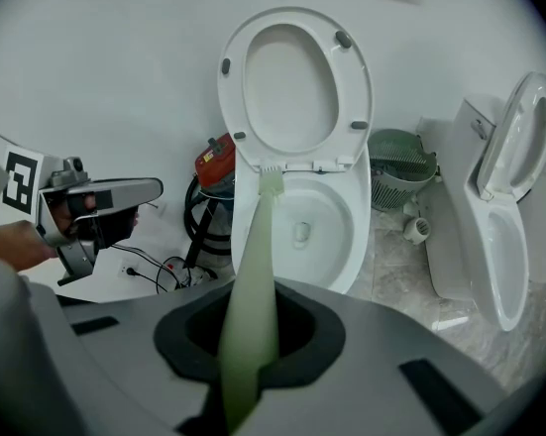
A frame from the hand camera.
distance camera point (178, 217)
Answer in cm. Roughly 76.7 centimeters from the viewpoint.
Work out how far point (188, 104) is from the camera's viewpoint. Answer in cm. The camera is 63.4 centimeters from point (188, 104).
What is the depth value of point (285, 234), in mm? Maybe 622 millimeters.
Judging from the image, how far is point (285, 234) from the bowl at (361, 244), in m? ~0.318 meters
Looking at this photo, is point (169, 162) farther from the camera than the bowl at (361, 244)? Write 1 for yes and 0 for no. 1
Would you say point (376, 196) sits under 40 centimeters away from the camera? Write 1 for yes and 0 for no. 0
